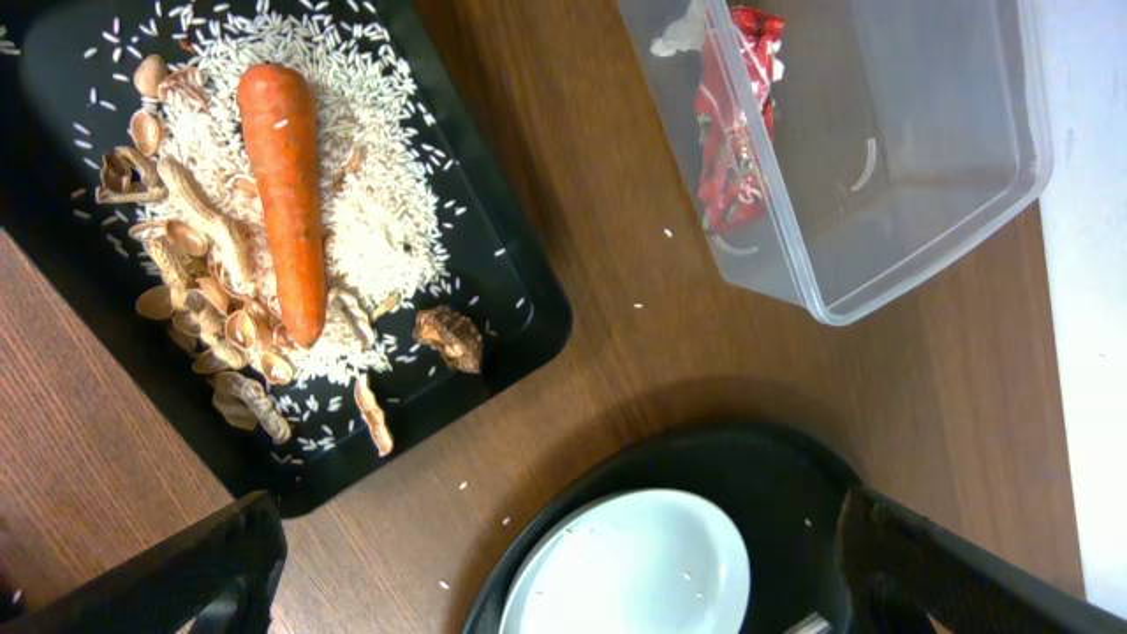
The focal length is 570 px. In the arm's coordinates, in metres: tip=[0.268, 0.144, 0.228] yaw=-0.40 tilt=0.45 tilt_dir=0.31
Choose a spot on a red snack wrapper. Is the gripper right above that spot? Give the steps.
Red snack wrapper: at (729, 192)
Where the gripper would land: (415, 311)
Error right in the picture: about 0.165 m
Error up in the picture: about 0.067 m
Picture right, in the arm's axes = (cos(yaw), sin(yaw)) = (cos(-0.40), sin(-0.40)) = (0.921, -0.389)
Picture up, in the arm's axes = (-sin(yaw), cos(yaw)) = (0.389, 0.921)
Move = error right * picture right + error up * picture up = 0.165 * (0.921, -0.389) + 0.067 * (0.389, 0.921) = (0.178, -0.002) m
New position = tip + move = (0.268, 0.144) + (0.178, -0.002) = (0.446, 0.142) m
Length of the move = sqrt(0.178^2 + (-0.002)^2) = 0.178 m
Lined up (within 0.02 m)? 0.178 >= 0.02, so no
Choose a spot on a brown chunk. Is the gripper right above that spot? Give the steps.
Brown chunk: at (448, 331)
Where the gripper would land: (415, 311)
Error right in the picture: about 0.016 m
Error up in the picture: about -0.009 m
Picture right, in the arm's axes = (cos(yaw), sin(yaw)) = (cos(-0.40), sin(-0.40)) = (0.921, -0.389)
Picture up, in the arm's axes = (-sin(yaw), cos(yaw)) = (0.389, 0.921)
Move = error right * picture right + error up * picture up = 0.016 * (0.921, -0.389) + (-0.009) * (0.389, 0.921) = (0.011, -0.015) m
New position = tip + move = (0.268, 0.144) + (0.011, -0.015) = (0.279, 0.129) m
Length of the move = sqrt(0.011^2 + (-0.015)^2) = 0.019 m
Lined up (within 0.02 m)? 0.019 < 0.02, so yes
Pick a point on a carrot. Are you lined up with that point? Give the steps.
Carrot: at (275, 95)
Where the gripper would land: (415, 311)
Error right in the picture: about -0.060 m
Error up in the picture: about 0.103 m
Picture right, in the arm's axes = (cos(yaw), sin(yaw)) = (cos(-0.40), sin(-0.40)) = (0.921, -0.389)
Picture up, in the arm's axes = (-sin(yaw), cos(yaw)) = (0.389, 0.921)
Move = error right * picture right + error up * picture up = -0.060 * (0.921, -0.389) + 0.103 * (0.389, 0.921) = (-0.015, 0.118) m
New position = tip + move = (0.268, 0.144) + (-0.015, 0.118) = (0.253, 0.262) m
Length of the move = sqrt((-0.015)^2 + 0.118^2) = 0.119 m
Lined up (within 0.02 m)? 0.119 >= 0.02, so no
